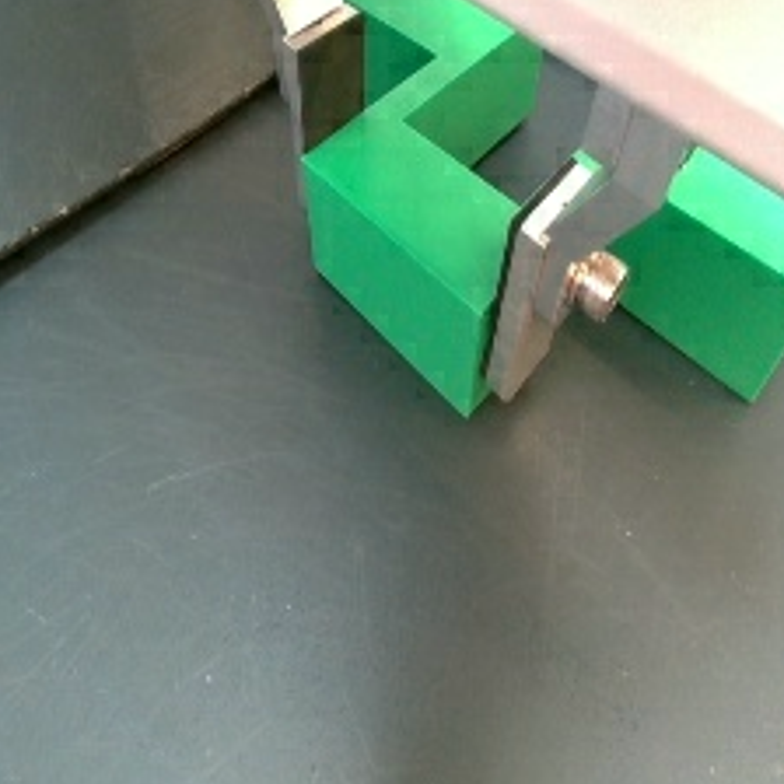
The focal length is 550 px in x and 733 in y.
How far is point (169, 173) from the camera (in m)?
0.197
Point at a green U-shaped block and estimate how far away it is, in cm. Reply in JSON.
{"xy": [404, 225], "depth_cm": 14.5}
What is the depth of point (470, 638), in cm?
11.3
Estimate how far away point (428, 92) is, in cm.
17.7
